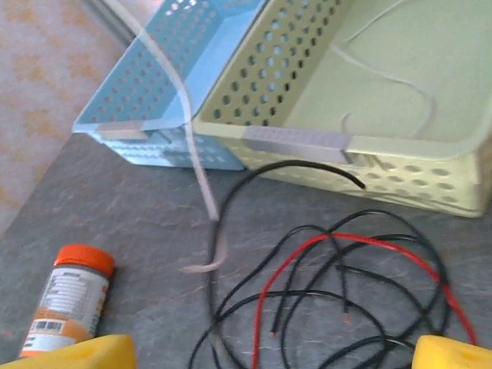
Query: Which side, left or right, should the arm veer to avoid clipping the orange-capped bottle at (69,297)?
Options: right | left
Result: right
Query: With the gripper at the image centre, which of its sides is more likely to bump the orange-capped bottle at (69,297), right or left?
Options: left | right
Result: left
